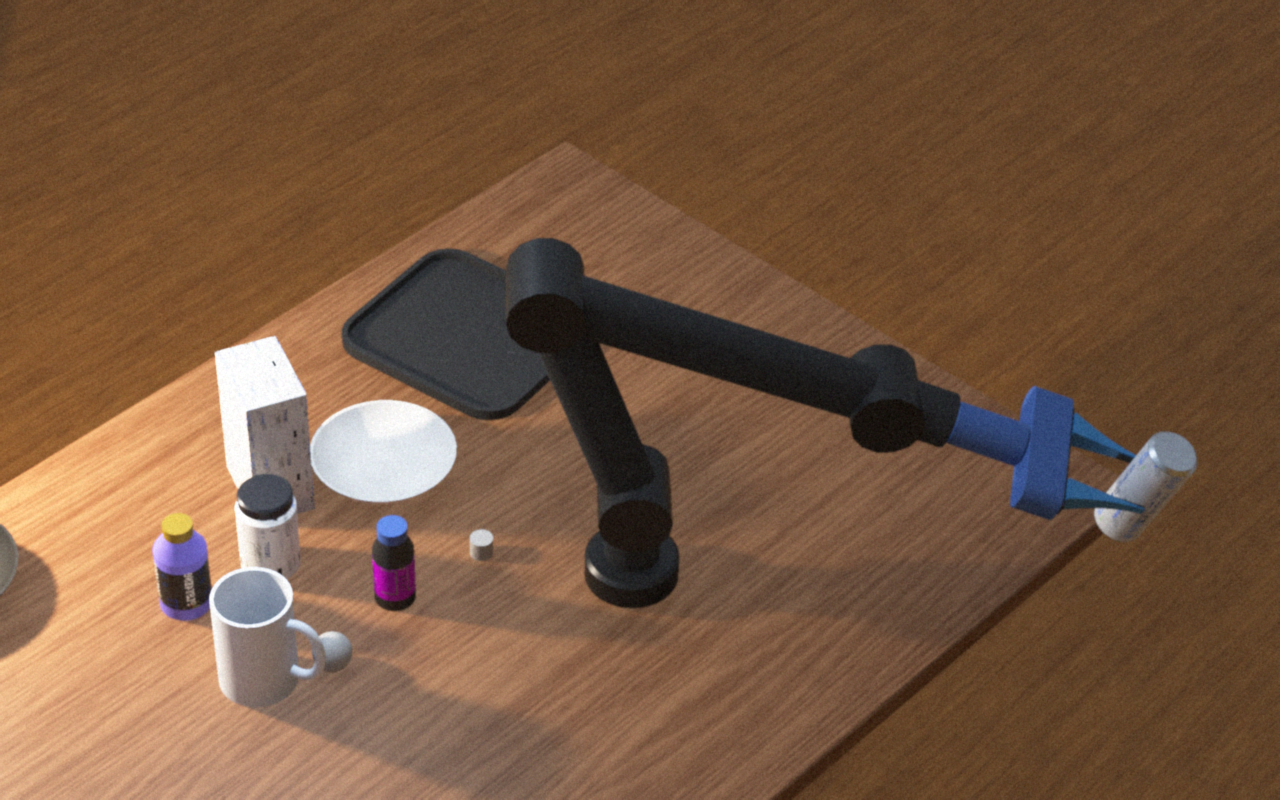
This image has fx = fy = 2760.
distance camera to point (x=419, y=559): 2.8 meters
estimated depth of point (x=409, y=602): 2.8 meters
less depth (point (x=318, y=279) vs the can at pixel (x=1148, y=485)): the can at pixel (x=1148, y=485)
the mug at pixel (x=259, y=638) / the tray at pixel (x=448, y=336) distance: 0.6 meters
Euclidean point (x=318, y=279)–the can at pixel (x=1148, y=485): 1.8 meters
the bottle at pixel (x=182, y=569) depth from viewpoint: 2.7 meters
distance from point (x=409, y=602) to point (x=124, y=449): 0.4 meters
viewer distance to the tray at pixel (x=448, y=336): 3.1 meters
